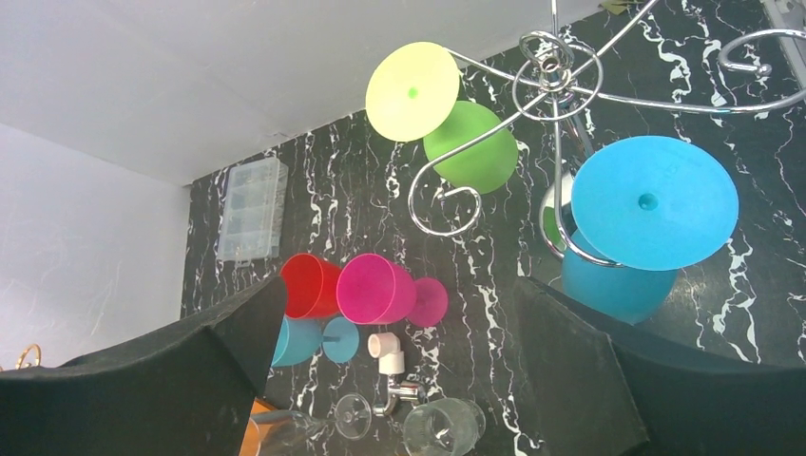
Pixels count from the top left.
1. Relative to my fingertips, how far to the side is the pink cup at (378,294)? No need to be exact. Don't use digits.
left by three centimetres
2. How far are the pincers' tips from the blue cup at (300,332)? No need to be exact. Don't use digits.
forty-four centimetres
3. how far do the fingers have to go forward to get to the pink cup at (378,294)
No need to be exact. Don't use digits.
twenty centimetres
